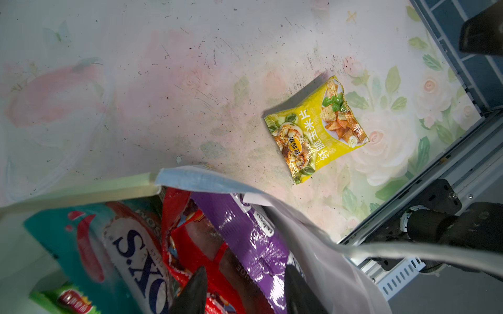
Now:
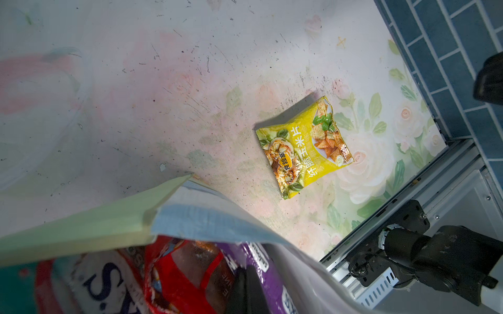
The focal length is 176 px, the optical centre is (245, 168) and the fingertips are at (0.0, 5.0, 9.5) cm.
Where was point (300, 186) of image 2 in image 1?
[311, 170]
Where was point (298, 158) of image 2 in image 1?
[308, 141]
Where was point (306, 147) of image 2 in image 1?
[316, 130]
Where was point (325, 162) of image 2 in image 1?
[337, 143]
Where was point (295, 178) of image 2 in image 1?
[306, 162]
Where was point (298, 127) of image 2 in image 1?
[306, 110]
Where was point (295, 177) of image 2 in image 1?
[306, 160]
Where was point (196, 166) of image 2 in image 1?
[209, 156]
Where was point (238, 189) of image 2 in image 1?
[250, 176]
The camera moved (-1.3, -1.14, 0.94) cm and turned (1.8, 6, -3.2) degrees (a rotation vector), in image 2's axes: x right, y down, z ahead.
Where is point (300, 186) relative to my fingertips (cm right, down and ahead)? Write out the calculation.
Match in image 1: (311, 170)
Lens distortion: small, but non-square pixels can throw off triangulation
Depth by eye ≈ 31.1 cm
Right of the camera ≈ 9.6 cm
Down from the camera ≈ 3.0 cm
Offset = (right, down, depth) - fingertips = (9.6, 3.0, 31.1) - (0.0, 5.0, 9.5) = (9.6, -2.0, 21.6) cm
Between the fingers? no
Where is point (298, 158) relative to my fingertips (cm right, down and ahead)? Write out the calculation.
Match in image 1: (308, 141)
Lens distortion: small
Without the rotation = (308, 141) rotated by (-1.8, -6, 3.2) degrees = (289, 150)
Parallax in x = 289 - 298 = -9 px, too small to triangulate
Depth by eye ≈ 29.9 cm
Right of the camera ≈ 9.0 cm
Down from the camera ≈ -1.5 cm
Offset = (right, down, depth) - fingertips = (9.0, -1.5, 29.9) - (0.0, 5.0, 9.5) = (9.0, -6.5, 20.4) cm
Between the fingers? no
